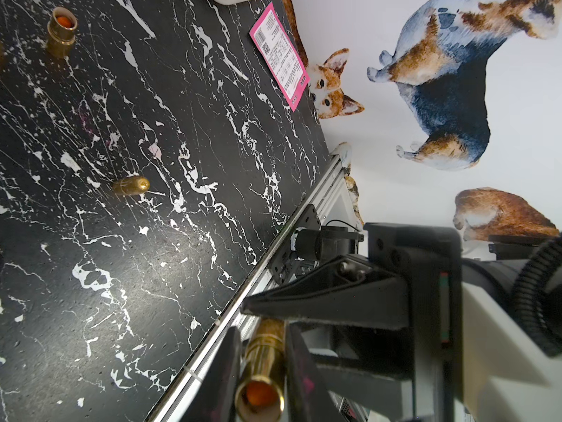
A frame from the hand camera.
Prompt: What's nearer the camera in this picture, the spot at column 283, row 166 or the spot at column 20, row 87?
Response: the spot at column 20, row 87

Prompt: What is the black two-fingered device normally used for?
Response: It is a gripper, normally used for grasping and holding objects.

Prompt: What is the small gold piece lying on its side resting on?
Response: It is resting on a dark, marble-patterned surface with white veins.

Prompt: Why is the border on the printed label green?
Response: The border on the printed label is actually pink, not green.

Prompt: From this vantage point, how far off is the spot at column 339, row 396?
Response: roughly 12.1 centimetres

